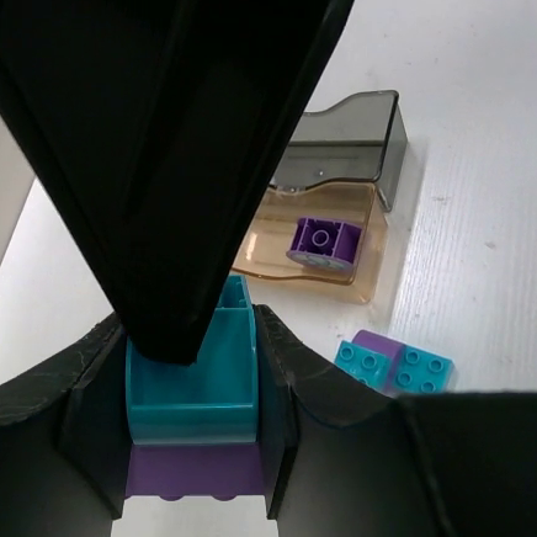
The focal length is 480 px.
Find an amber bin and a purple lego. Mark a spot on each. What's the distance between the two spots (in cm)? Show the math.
Amber bin: at (350, 202), depth ~ 39.0 cm
Purple lego: at (325, 243), depth ~ 37.7 cm
Difference across the image ~ 4.1 cm
Depth difference = 39.0 - 37.7 = 1.3 cm
Straight-line distance = sqrt(difference across the image**2 + depth difference**2) = sqrt(4.1**2 + 1.3**2) = 4.3 cm
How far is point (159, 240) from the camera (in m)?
0.10
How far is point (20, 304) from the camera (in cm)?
60.5
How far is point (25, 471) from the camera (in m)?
0.06
